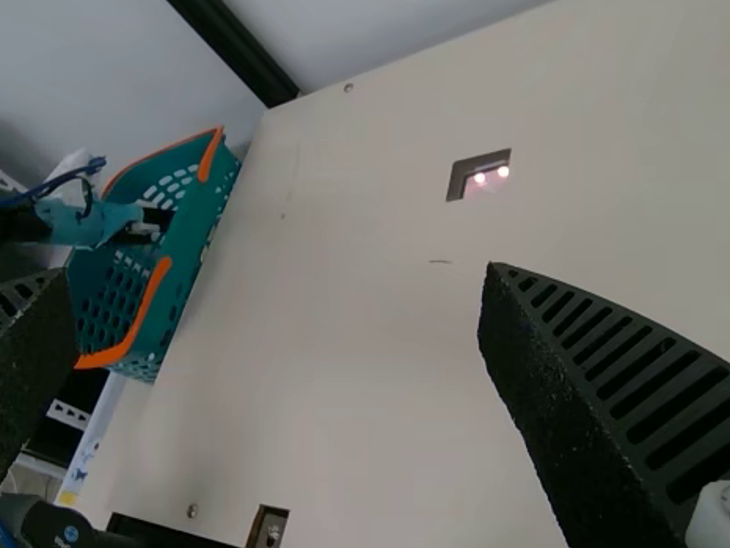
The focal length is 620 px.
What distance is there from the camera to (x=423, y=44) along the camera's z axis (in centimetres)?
83.0

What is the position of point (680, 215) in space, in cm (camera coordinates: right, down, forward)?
(23.2, -4.3, 47.4)

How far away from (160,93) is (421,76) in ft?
1.678

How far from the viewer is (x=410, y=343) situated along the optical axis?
55.3 centimetres

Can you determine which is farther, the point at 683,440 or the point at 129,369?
the point at 129,369

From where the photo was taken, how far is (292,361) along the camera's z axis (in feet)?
2.051

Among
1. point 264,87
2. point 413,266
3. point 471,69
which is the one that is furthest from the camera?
point 264,87

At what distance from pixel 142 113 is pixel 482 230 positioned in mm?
776

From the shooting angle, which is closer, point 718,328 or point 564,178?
point 718,328

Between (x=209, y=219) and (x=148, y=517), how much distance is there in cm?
39.4

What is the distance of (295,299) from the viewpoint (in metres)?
0.672

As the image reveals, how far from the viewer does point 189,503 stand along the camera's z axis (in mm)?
602

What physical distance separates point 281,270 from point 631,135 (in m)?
0.383

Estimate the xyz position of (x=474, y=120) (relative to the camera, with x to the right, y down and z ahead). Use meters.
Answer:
(0.114, -0.160, 0.658)

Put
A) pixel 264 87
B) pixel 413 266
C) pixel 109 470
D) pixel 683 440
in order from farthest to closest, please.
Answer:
pixel 264 87, pixel 109 470, pixel 413 266, pixel 683 440

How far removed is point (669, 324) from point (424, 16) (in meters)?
0.525

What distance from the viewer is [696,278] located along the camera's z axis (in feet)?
1.454

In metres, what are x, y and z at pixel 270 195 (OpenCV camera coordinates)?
(-0.125, -0.103, 0.808)

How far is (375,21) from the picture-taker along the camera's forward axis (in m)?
0.817

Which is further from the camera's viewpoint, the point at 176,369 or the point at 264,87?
the point at 264,87

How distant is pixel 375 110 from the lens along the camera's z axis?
0.770 m

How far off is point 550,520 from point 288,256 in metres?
0.417

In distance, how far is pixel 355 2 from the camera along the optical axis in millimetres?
800
